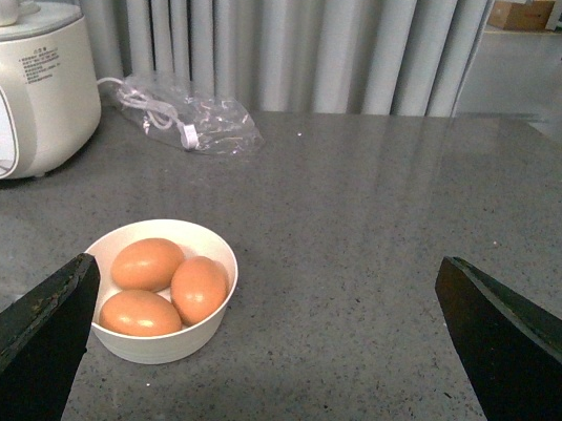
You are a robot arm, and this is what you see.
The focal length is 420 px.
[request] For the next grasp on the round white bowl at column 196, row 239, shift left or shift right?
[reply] Left.
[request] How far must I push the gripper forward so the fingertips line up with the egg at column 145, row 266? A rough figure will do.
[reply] About 17 centimeters.
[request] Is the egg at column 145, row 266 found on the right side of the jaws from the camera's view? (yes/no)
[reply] No.
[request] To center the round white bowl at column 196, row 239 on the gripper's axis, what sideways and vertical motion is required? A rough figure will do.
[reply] 3 centimeters left, then 15 centimeters down.
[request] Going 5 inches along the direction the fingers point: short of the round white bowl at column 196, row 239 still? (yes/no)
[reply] Yes.
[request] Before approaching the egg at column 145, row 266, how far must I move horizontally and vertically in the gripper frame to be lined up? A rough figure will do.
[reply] 7 centimeters left, then 15 centimeters down.
